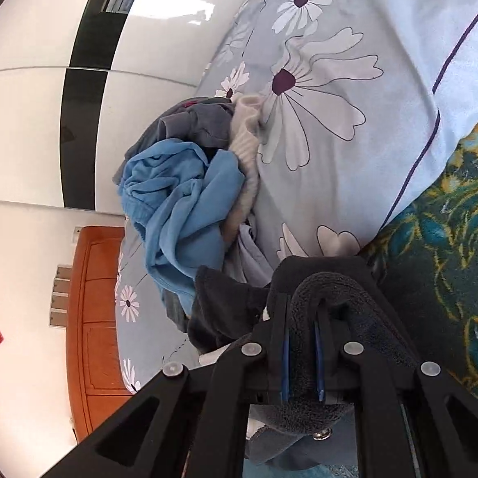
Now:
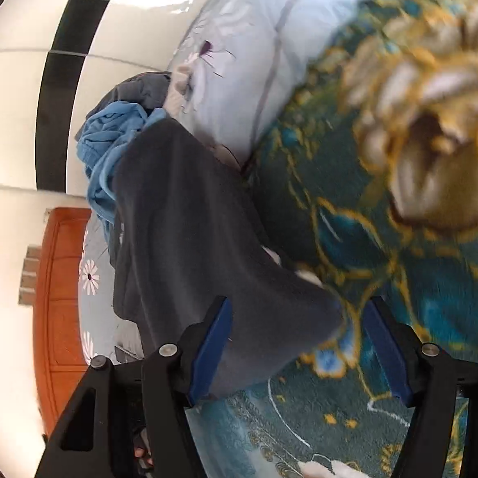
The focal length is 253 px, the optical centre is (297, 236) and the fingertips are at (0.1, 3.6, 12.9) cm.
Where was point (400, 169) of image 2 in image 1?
out of view
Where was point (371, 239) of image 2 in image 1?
out of view
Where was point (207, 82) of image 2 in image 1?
[308, 136]
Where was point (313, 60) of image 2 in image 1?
[463, 137]
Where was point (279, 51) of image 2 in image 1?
[436, 125]
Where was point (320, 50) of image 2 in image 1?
[473, 126]
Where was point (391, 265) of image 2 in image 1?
out of view
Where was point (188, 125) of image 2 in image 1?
[277, 182]
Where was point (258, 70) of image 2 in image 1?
[409, 147]
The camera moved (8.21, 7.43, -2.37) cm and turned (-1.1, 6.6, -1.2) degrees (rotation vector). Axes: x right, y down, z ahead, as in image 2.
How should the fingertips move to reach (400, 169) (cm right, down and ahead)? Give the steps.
Same point in image 1: out of view, so can't triangulate
Depth by eye: about 11.8 cm
Right of the camera: about 5.3 cm
Down from the camera: about -3.4 cm
Offset = (right, down, depth) - fingertips = (5.3, -3.4, 11.8) - (0.1, 3.6, 12.9) = (5.2, -7.0, -1.1) cm
Between the fingers? no
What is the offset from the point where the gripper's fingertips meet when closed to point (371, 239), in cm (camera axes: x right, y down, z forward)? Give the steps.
Same point in image 1: out of view, so can't triangulate
Depth by eye: about 13.0 cm
Right of the camera = (x - centre x) * depth / focal length = (371 - 297) * 13.0 / 253 = 3.8 cm
Down from the camera = (y - centre y) * depth / focal length = (239 - 236) * 13.0 / 253 = 0.2 cm
Offset = (right, down, depth) - fingertips = (3.8, 0.2, 13.0) - (0.1, 3.6, 12.9) = (3.7, -3.4, 0.1) cm
Between the fingers? no
